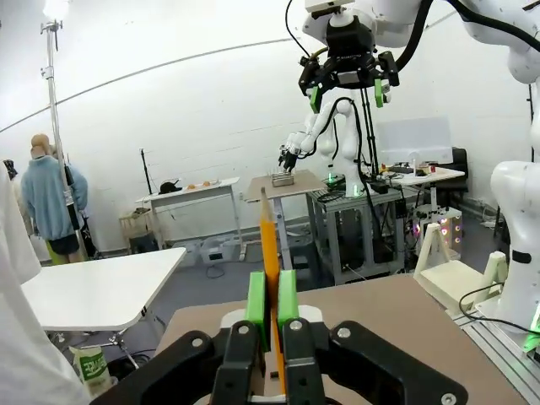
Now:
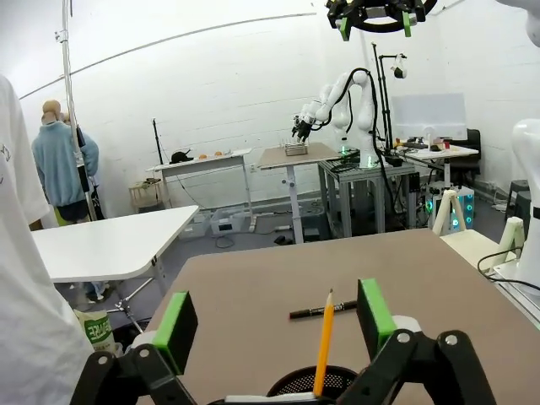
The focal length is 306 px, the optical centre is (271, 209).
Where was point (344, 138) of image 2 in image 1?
[330, 165]
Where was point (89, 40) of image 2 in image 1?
[77, 69]
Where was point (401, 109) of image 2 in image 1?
[386, 135]
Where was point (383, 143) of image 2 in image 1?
[369, 168]
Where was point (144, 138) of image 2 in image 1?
[133, 168]
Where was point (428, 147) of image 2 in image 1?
[413, 171]
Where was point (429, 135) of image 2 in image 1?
[414, 160]
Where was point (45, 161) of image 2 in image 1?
[35, 196]
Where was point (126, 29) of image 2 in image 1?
[112, 57]
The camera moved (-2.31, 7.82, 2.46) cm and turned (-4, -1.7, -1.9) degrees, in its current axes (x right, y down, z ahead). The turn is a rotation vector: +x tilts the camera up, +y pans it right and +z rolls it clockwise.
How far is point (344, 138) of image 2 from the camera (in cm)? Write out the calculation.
Match in image 1: (330, 165)
Lens distortion: small
With the camera's turn undone = (330, 165) rotated by (4, 1.7, 1.9) degrees = (342, 145)
Disparity in y = 145 - 138 = 7 px, too small to triangulate
Depth by eye ≈ 318.8 cm
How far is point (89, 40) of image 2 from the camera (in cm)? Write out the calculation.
Match in image 1: (77, 69)
Lens distortion: too large to triangulate
Depth by eye ≈ 365.4 cm
